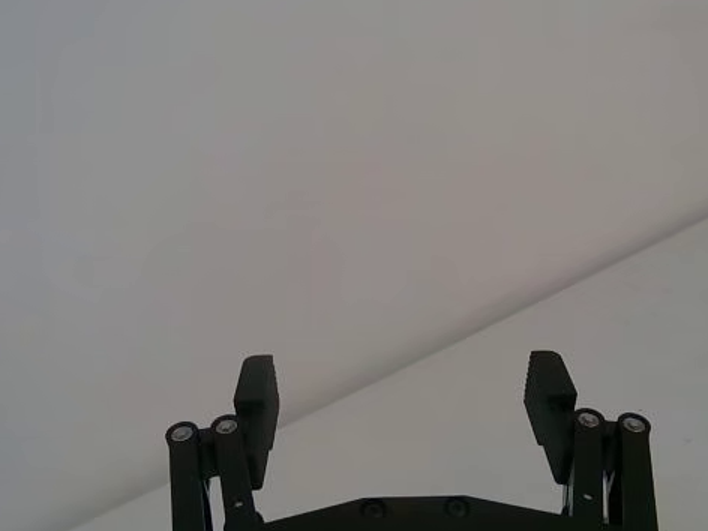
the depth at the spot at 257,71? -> 31 centimeters
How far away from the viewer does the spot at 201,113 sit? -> 30 centimeters
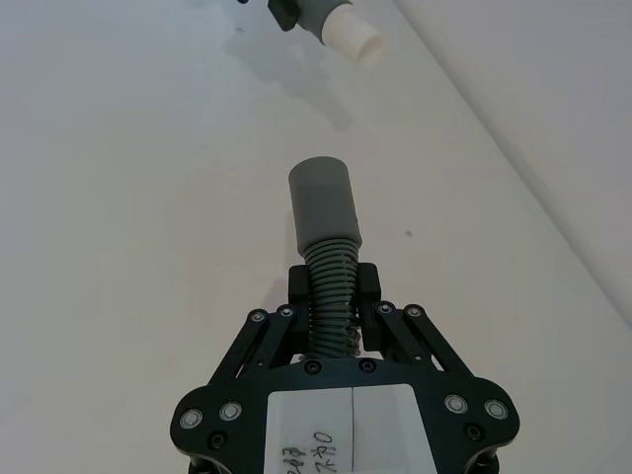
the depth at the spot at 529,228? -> 32 centimeters
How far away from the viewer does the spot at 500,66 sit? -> 37 centimeters
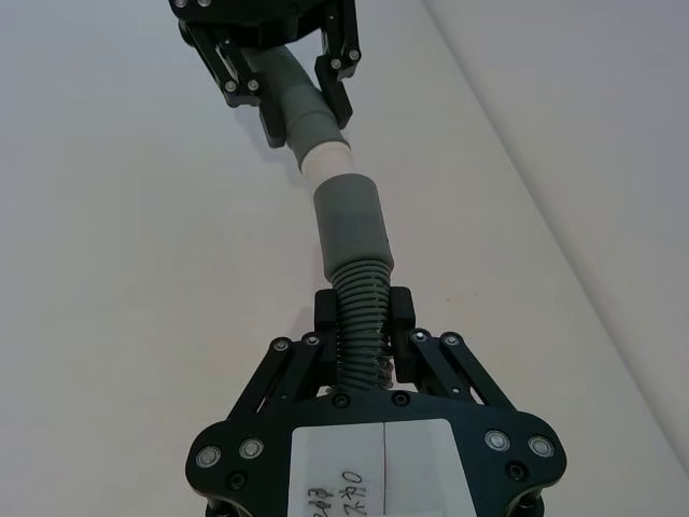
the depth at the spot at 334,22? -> 19 centimeters
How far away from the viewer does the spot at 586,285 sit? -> 34 centimeters
